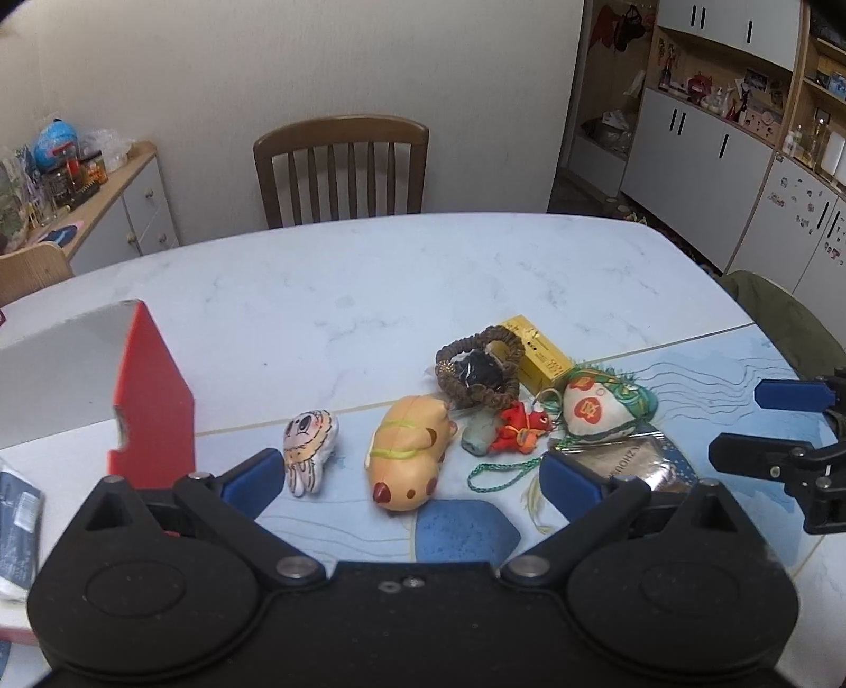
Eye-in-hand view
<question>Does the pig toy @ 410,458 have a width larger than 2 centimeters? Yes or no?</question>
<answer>yes</answer>
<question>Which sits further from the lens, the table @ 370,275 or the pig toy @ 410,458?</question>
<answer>table</answer>
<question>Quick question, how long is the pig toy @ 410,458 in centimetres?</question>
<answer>7.7</answer>
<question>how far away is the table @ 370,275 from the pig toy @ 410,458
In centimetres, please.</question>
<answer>24.5</answer>
